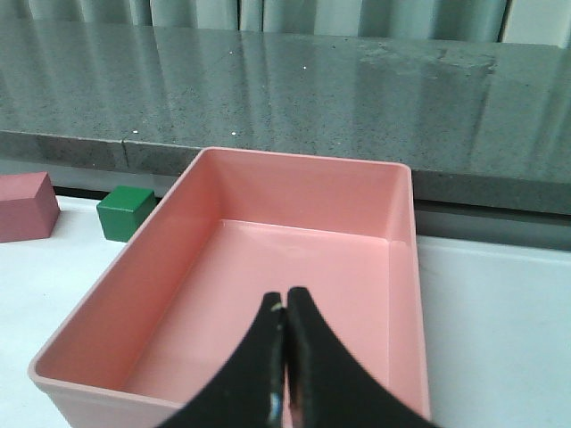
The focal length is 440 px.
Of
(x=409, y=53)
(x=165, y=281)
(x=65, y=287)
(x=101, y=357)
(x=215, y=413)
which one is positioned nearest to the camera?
(x=215, y=413)

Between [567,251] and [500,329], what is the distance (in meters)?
0.18

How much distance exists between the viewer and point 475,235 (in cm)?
54.3

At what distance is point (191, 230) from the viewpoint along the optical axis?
1.588 feet

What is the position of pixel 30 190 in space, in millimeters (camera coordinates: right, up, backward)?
(-289, 15, -509)

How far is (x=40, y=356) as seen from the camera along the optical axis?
0.906 ft

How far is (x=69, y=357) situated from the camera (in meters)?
0.30

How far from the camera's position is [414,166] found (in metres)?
0.51

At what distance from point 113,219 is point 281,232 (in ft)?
0.65

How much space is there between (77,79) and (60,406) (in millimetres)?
585

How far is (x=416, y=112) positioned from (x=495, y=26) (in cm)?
52.5

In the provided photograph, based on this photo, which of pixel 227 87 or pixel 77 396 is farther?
pixel 227 87

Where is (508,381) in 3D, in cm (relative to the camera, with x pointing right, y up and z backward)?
(19.5, -15.3, -38.2)

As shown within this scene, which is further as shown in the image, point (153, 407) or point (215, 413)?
point (153, 407)

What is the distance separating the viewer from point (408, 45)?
0.95m

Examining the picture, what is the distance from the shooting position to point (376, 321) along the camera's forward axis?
42.8 centimetres

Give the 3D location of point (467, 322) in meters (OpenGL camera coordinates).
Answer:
(0.182, -0.117, -0.436)

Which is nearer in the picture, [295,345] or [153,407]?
[295,345]

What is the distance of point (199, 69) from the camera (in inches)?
31.21

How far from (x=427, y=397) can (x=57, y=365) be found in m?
0.23

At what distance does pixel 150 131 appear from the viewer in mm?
567

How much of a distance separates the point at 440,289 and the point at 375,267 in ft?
0.23

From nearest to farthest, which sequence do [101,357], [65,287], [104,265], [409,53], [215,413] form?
[215,413] → [101,357] → [65,287] → [104,265] → [409,53]
